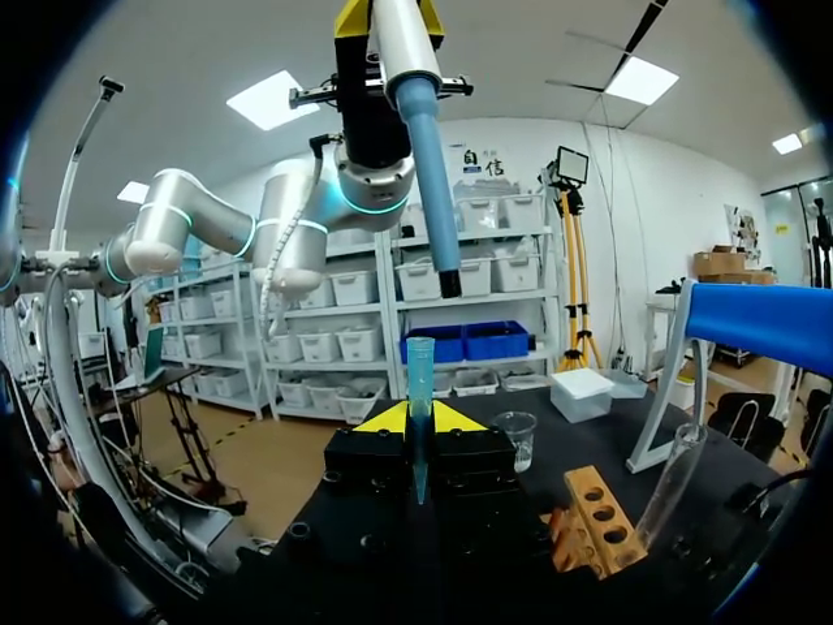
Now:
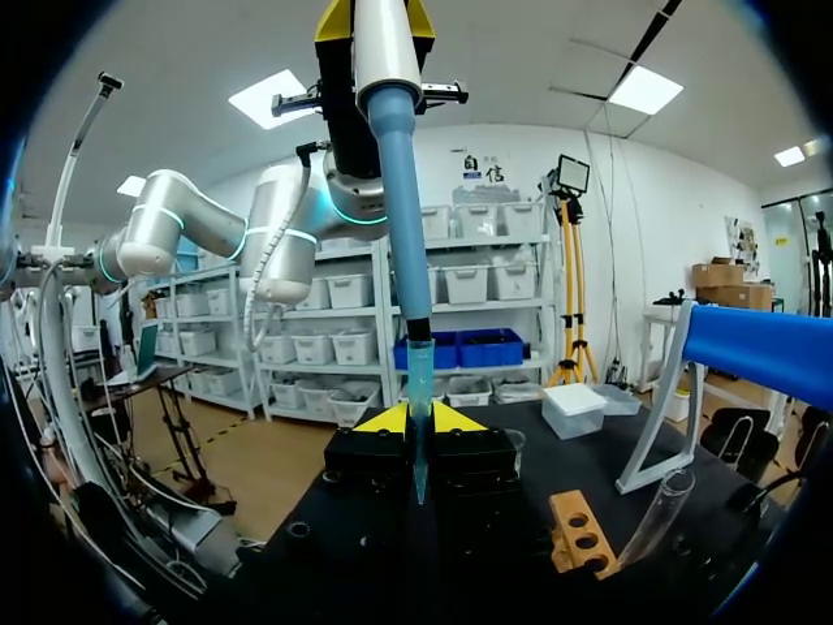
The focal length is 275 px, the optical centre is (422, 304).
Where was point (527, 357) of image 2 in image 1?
[533, 348]
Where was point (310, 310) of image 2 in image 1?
[315, 308]
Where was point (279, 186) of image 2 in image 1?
[290, 179]
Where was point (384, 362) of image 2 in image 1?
[391, 358]
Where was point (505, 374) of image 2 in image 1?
[511, 366]
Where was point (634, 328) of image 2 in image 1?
[638, 318]
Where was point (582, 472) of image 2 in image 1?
[593, 450]
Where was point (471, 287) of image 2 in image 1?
[475, 280]
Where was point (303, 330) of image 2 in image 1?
[309, 328]
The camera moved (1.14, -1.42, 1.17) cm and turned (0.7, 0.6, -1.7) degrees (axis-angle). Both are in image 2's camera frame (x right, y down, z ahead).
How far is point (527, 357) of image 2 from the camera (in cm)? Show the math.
Same point in image 1: (533, 348)
Lens distortion: small
Without the rotation = (533, 348) rotated by (-0.7, -0.6, 1.7) degrees = (528, 354)
Parallax in y = 354 − 357 = -3 px, too small to triangulate
Depth ≈ 178.7 cm
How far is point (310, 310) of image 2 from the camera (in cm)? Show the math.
Same point in image 1: (315, 308)
Lens distortion: small
Without the rotation = (315, 308) rotated by (-0.7, -0.6, 1.7) degrees = (312, 308)
Parallax in x = 312 − 310 = 2 px, too small to triangulate
Depth ≈ 195.1 cm
